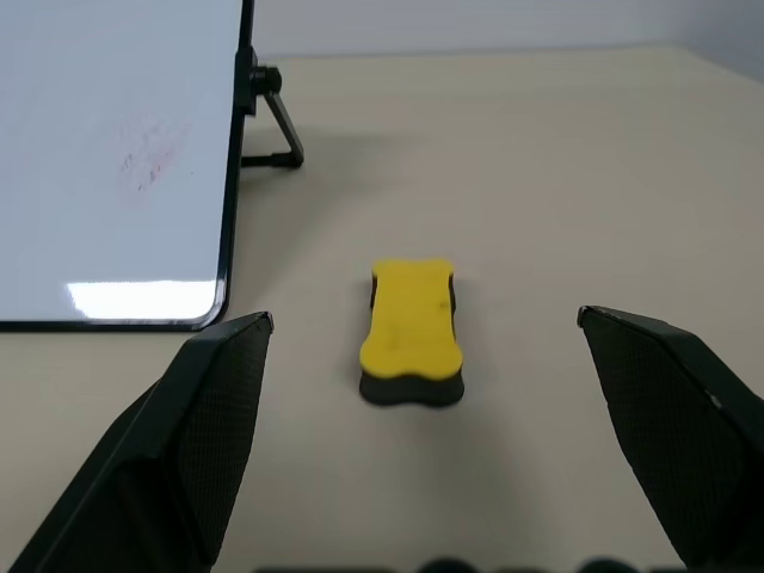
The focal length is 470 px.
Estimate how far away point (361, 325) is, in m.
0.228
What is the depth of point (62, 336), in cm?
23.3
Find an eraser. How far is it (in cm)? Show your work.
Pixel: (412, 328)
Endpoints: (368, 333), (455, 333)
Size in the image = 455 − 368 = 87 px
Actual size ≈ 3.7 cm
Distance = focal length × actual size ÷ size in the image = 470 × 3.7 ÷ 87 = 20.0 cm
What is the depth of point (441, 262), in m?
0.231
